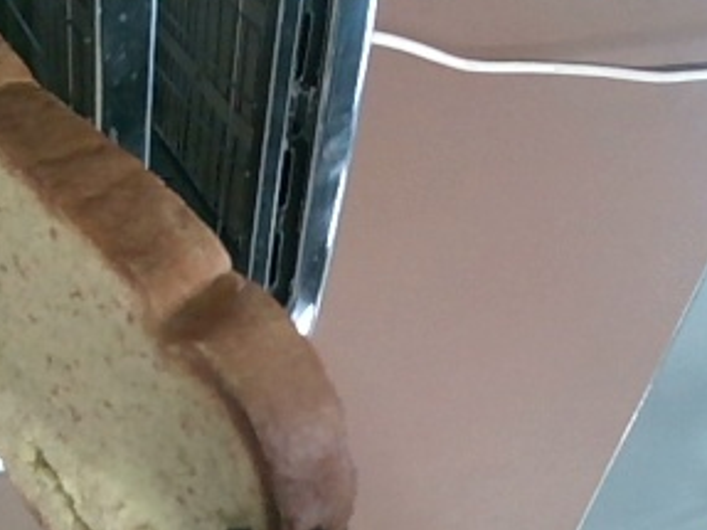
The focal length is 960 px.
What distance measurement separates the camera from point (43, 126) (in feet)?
0.588

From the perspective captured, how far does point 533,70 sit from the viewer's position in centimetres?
58.4

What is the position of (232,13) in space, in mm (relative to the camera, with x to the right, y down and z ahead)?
(-37, -77, 291)

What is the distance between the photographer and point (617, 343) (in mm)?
803

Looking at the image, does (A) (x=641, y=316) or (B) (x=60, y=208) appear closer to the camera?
(B) (x=60, y=208)

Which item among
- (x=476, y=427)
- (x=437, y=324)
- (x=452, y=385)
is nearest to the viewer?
(x=437, y=324)

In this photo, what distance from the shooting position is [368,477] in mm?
736

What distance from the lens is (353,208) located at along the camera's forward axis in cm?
57.7

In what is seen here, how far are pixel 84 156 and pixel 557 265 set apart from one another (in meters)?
0.566

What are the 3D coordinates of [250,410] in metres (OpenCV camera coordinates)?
(-0.016, 0.022, 0.146)

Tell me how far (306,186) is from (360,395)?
389mm

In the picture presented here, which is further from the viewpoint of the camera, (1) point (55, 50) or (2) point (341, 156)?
(2) point (341, 156)

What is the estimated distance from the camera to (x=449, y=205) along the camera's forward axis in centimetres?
61.6

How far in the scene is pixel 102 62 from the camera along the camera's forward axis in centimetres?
25.2

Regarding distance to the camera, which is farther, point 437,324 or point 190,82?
point 437,324

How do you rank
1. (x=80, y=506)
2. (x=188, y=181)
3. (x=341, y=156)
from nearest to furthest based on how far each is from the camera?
(x=80, y=506), (x=341, y=156), (x=188, y=181)

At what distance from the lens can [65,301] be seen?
0.177 m

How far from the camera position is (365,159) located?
1.839ft

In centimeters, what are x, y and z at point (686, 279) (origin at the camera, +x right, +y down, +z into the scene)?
(27.7, 1.2, 79.7)

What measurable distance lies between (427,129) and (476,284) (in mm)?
145

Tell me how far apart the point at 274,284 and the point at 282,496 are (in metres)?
0.187

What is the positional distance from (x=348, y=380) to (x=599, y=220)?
0.717ft

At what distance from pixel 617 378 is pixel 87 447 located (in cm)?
70.2
